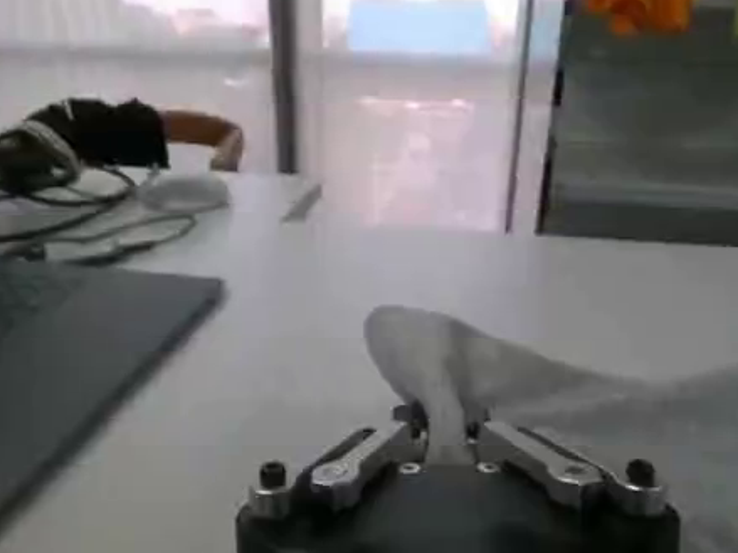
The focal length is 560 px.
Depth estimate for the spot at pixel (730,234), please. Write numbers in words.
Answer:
one hundred forty centimetres
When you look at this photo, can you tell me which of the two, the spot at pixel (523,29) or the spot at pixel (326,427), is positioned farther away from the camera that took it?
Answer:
the spot at pixel (523,29)
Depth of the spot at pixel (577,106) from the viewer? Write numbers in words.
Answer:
one hundred thirty-eight centimetres
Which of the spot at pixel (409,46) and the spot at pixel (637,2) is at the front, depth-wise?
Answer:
the spot at pixel (637,2)
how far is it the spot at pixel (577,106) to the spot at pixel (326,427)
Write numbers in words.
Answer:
one hundred thirty-two centimetres
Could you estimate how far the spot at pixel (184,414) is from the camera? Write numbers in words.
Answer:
thirty centimetres
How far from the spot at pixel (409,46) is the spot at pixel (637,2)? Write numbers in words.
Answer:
seventy-eight centimetres
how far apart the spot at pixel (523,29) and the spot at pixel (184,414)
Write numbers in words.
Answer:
one hundred fifty-two centimetres
